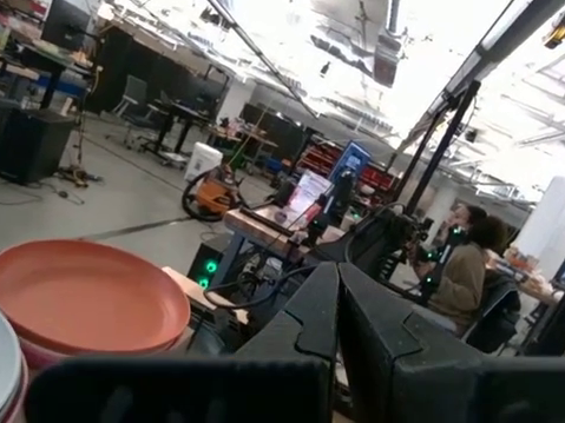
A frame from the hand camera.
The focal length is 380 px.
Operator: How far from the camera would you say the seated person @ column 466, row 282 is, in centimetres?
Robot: Somewhere near 193 cm.
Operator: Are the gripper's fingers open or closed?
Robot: Closed
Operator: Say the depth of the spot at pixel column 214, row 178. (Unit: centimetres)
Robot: Roughly 465 cm.
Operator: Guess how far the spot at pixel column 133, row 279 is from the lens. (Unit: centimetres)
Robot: That's 50 cm.
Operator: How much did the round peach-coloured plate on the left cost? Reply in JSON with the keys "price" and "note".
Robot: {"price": null, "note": "The photo can't tell what the plate cost."}
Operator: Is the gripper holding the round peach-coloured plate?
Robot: No, the plate is off to the left of the gripper, not in its grasp.
